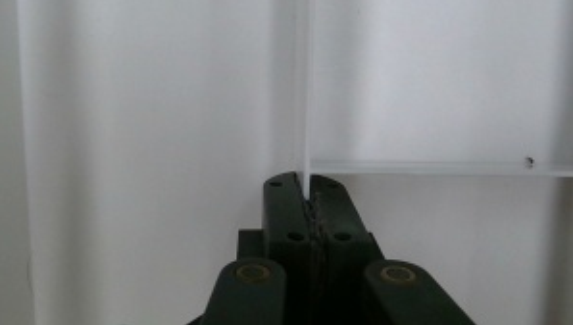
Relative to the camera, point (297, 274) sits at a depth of 8.2 cm.
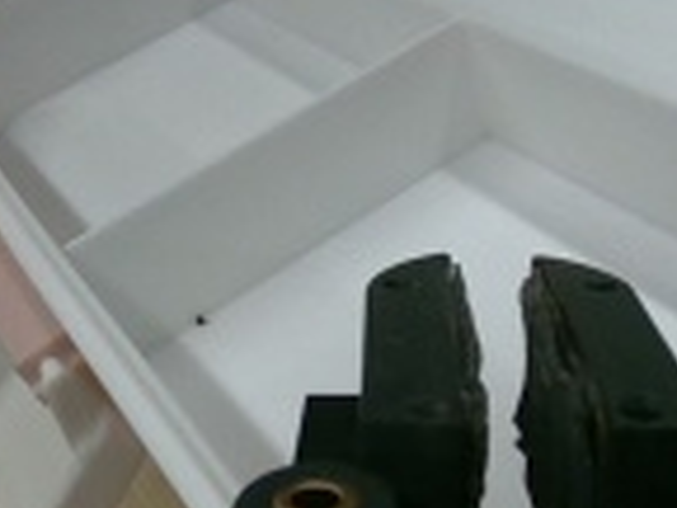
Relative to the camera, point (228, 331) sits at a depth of 16.2 cm.
